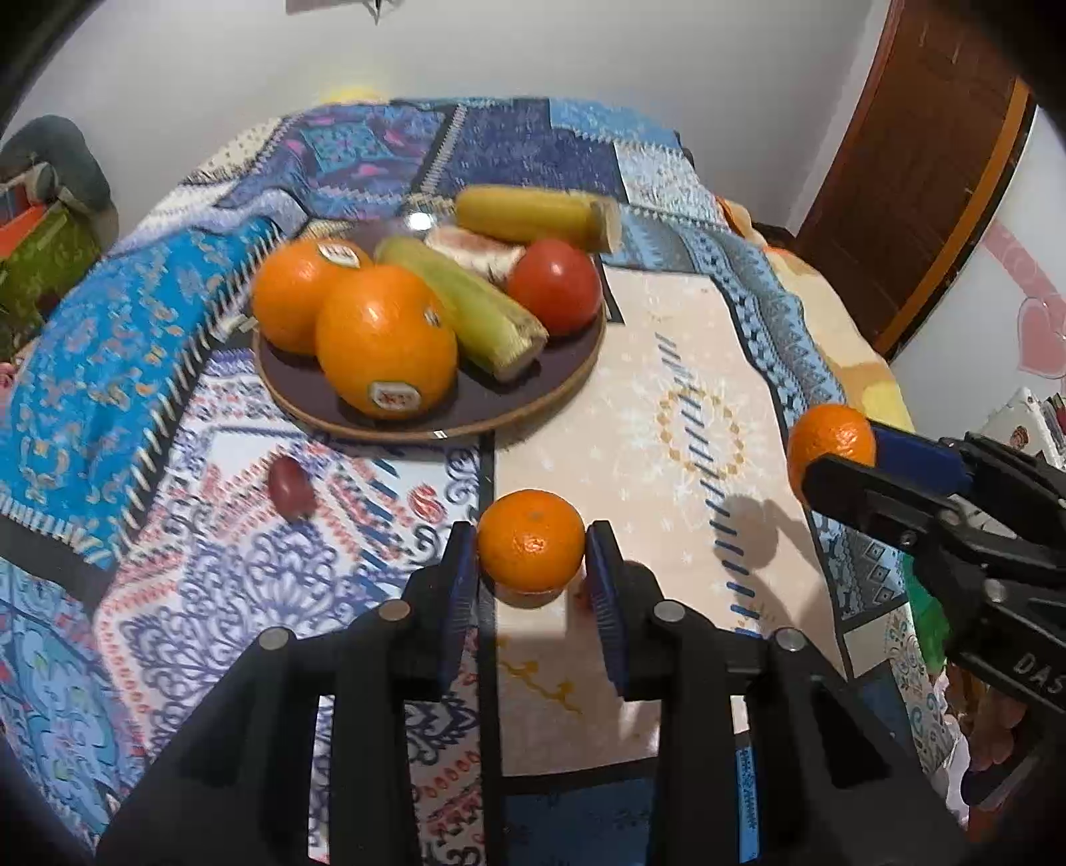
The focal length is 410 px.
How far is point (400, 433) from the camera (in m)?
0.153
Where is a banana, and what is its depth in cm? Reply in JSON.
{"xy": [498, 332], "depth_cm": 16.7}
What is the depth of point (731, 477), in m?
0.185
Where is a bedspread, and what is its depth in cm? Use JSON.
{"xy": [686, 380], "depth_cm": 21.6}
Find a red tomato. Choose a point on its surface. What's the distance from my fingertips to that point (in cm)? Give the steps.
Where the fingertips would meet: pixel (533, 536), depth: about 13.1 cm
Red tomato: pixel (553, 281), depth: about 18.3 cm
Ahead = object depth - fingertip depth = 18.3 - 13.1 = 5.2 cm
Right of the fingertips: about 0.9 cm
Down from the fingertips: about -10.4 cm
Straight-line distance = sqrt(ahead^2 + right^2 + down^2) = sqrt(5.2^2 + 0.9^2 + (-10.4)^2) = 11.7 cm
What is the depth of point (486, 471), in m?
0.171
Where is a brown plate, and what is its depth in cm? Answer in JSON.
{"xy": [479, 404], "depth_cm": 17.9}
